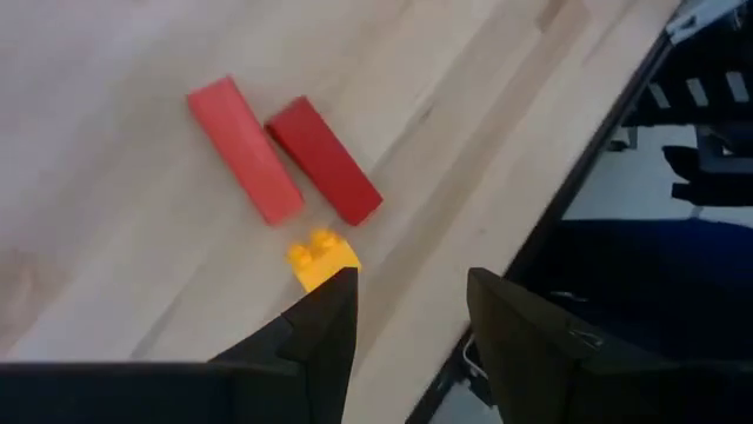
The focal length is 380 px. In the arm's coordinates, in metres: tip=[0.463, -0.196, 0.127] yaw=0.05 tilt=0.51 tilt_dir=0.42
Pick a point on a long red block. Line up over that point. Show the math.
Long red block: at (220, 110)
Spot straight below the gripper: (296, 216)
Error right in the picture: about -0.038 m
Error up in the picture: about 0.057 m
Picture right, in the arm's axes = (cos(yaw), sin(yaw)) = (cos(0.05), sin(0.05)) = (0.999, 0.050)
Picture up, in the arm's axes = (-sin(yaw), cos(yaw)) = (-0.050, 0.999)
Move = error right * picture right + error up * picture up = -0.038 * (0.999, 0.050) + 0.057 * (-0.050, 0.999) = (-0.041, 0.055) m
New position = tip + move = (0.463, -0.196) + (-0.041, 0.055) = (0.422, -0.141) m
Distance to move = sqrt((-0.041)^2 + 0.055^2) = 0.069 m
Already lined up (within 0.02 m)? 0.069 >= 0.02, so no
